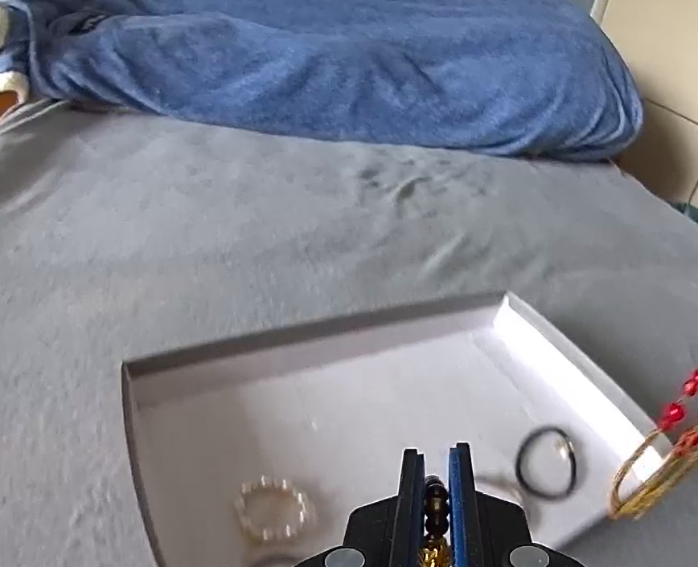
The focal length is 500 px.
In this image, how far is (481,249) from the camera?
0.540m

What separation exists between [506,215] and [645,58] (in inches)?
56.65

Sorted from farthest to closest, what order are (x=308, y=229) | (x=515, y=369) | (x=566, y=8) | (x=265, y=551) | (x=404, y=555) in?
1. (x=566, y=8)
2. (x=308, y=229)
3. (x=515, y=369)
4. (x=265, y=551)
5. (x=404, y=555)

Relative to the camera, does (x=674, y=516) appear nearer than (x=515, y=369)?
Yes

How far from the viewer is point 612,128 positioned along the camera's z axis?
0.922 meters

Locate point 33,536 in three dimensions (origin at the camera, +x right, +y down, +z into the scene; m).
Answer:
(-0.170, 0.119, 0.192)

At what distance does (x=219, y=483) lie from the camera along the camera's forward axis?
0.243m

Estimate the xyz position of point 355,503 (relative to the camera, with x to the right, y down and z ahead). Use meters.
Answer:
(0.001, 0.116, 0.244)

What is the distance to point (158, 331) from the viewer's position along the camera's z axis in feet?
1.137

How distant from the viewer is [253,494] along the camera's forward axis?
0.240m

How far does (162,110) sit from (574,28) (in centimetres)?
89.8

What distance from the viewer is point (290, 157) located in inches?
28.17

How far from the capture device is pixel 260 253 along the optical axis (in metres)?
0.459

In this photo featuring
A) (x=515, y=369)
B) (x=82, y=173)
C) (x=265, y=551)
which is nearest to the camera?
(x=265, y=551)

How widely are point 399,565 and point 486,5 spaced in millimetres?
1237

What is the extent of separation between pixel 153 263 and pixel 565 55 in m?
0.929

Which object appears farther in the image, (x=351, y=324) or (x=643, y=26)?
(x=643, y=26)

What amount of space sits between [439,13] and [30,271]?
0.991 m

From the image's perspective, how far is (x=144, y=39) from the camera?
0.782 metres

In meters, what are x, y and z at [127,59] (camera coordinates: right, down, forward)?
(-0.414, -0.408, 0.770)

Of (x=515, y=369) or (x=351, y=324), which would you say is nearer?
(x=351, y=324)

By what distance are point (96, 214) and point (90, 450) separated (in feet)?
1.027

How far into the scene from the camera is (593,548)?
0.225 m
